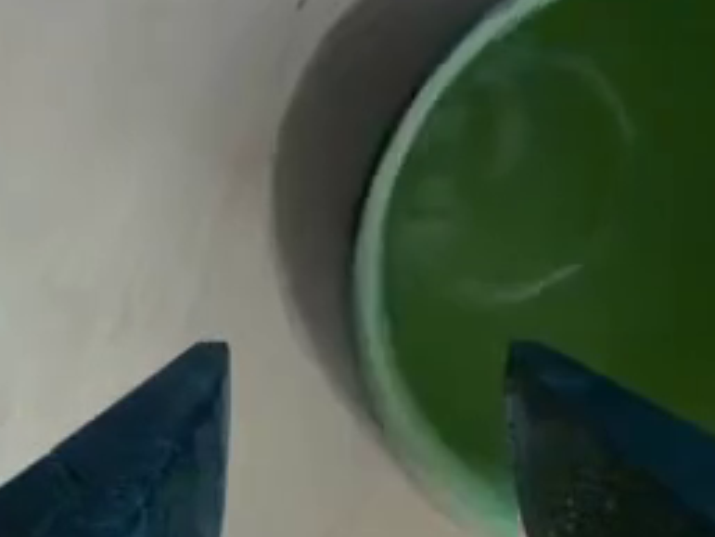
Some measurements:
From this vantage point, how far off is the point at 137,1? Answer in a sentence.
The distance between the lens and the point at 137,1 is 204 millimetres.
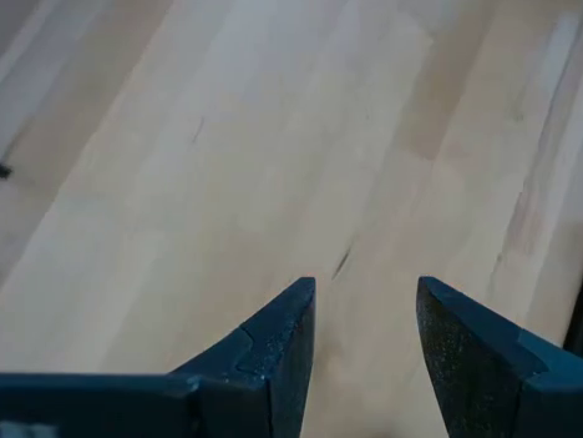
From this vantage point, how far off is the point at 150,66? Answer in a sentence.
The distance between the lens and the point at 150,66 is 368 millimetres.
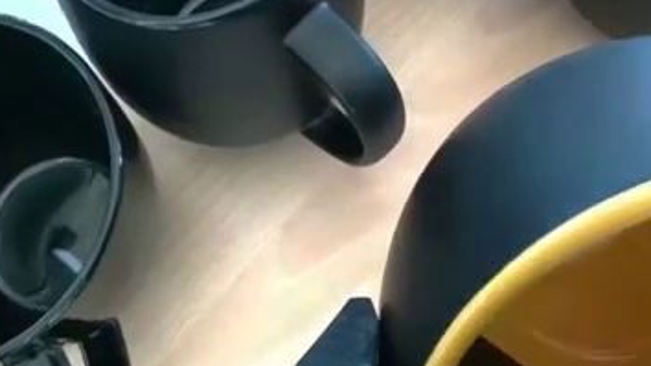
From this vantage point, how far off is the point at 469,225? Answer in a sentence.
The distance between the lens and the point at 469,225 is 80 millimetres.
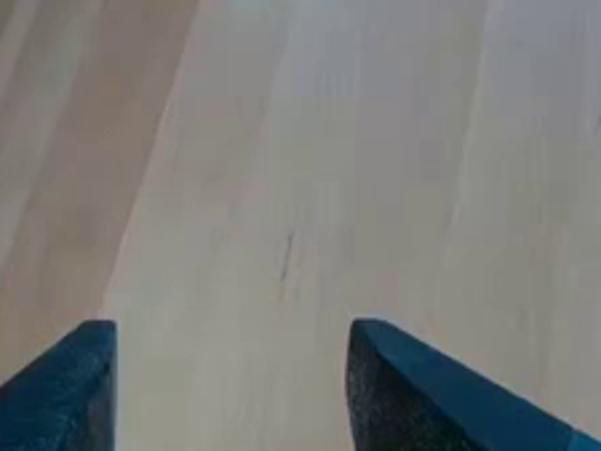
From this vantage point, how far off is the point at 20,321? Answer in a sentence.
The distance between the lens and the point at 20,321 is 374 millimetres.
